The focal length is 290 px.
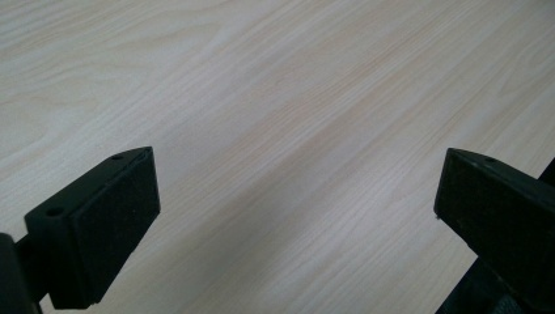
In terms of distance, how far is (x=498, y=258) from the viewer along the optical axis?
2.82 inches

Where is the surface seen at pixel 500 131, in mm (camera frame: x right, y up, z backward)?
(179, 21, -226)

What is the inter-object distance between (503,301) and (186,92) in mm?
246

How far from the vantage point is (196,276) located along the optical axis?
15.7 cm

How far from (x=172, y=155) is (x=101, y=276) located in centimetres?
11.1

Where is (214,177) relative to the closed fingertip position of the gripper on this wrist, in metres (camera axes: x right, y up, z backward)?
(-0.049, -0.010, -0.061)

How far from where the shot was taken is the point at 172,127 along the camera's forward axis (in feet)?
0.576

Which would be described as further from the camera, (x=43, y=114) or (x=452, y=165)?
(x=43, y=114)

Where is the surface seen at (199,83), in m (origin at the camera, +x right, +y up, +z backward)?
(-0.051, 0.049, -0.186)

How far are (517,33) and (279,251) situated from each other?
11.53 inches

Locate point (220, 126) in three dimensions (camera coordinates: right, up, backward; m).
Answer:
(-0.037, 0.020, -0.182)

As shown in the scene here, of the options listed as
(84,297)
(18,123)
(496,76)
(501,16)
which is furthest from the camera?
(501,16)

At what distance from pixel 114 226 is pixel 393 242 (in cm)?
16.7

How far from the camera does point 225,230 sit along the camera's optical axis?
0.545 ft

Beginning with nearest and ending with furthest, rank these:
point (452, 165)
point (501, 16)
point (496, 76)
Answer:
point (452, 165), point (496, 76), point (501, 16)

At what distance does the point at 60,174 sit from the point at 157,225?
6.0 cm

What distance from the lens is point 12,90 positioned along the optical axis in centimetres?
16.3

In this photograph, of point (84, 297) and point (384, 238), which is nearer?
point (84, 297)

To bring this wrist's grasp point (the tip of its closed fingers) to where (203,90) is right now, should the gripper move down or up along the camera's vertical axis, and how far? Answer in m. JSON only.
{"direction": "up", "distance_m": 0.045}

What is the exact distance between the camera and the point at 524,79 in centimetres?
24.7

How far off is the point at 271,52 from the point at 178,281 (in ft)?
0.521

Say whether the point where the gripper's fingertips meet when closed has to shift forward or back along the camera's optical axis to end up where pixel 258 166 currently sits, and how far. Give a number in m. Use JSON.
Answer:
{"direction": "forward", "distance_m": 0.068}

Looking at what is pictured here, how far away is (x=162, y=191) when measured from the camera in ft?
0.542

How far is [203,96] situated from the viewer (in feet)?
0.606

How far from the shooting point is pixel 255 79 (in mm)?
195

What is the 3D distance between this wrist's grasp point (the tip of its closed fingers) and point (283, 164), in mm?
72

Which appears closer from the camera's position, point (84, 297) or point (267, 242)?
point (84, 297)
